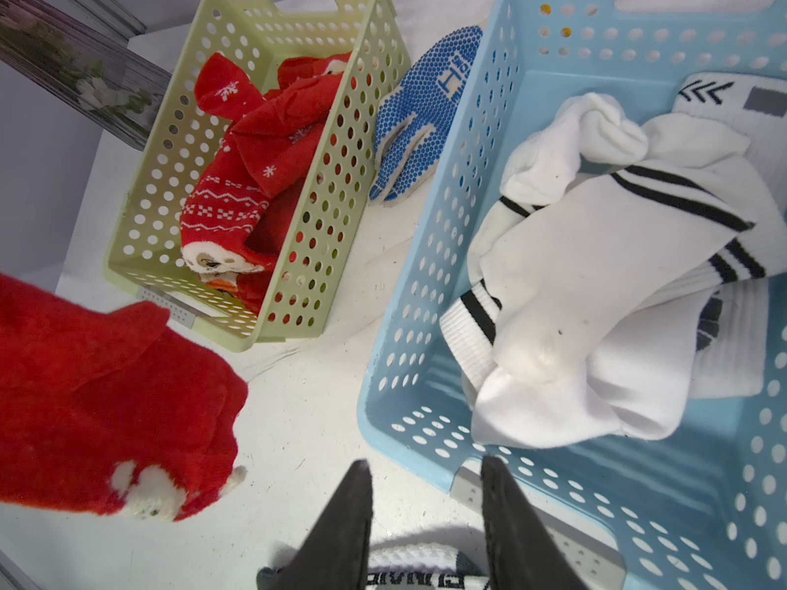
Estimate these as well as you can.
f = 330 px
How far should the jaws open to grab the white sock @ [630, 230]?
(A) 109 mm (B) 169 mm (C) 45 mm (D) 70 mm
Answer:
D
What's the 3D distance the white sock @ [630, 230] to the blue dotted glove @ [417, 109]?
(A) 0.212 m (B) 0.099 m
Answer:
A
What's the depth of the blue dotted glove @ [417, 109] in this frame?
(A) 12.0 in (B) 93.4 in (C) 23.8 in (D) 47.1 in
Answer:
A
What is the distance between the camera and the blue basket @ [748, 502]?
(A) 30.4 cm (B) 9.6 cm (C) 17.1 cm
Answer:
C
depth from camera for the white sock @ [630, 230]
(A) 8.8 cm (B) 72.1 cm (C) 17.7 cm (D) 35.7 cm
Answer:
C
